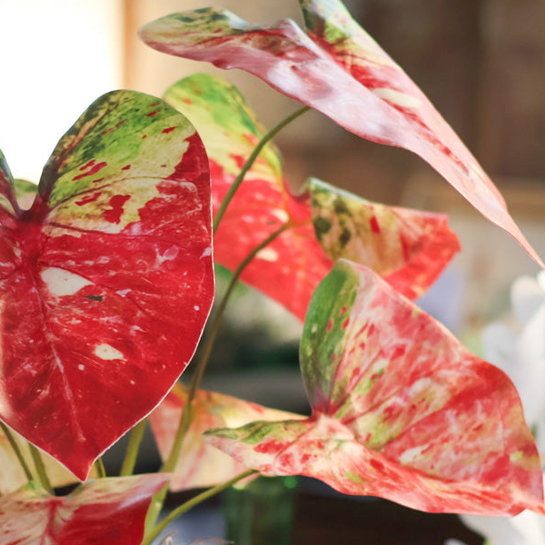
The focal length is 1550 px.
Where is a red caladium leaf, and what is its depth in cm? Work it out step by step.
Pixel: (336, 82)
Endpoints: (172, 15), (537, 255)
Size in pixels = √((537 − 172)² + (255 − 15)²) = 437 px
Physical size ≈ 19.6 cm
Distance from the camera = focal length × physical size ÷ size in pixels = 1550 × 19.6 ÷ 437 = 69.5 cm
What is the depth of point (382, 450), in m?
0.715
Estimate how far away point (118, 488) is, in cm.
70.7
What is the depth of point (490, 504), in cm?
68.4
